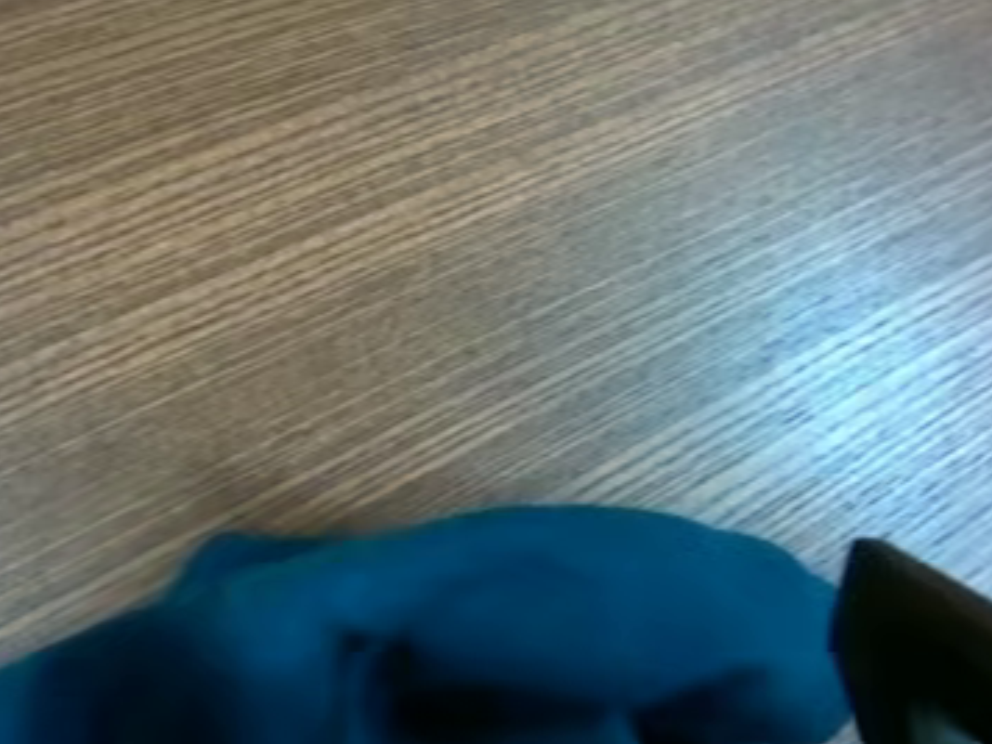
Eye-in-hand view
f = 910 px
**Along the hand's own axes, what displacement gets it to the blue fabric at <550, 633>?**
right: 2.2 centimeters, down: 4.1 centimeters and forward: 3.0 centimeters

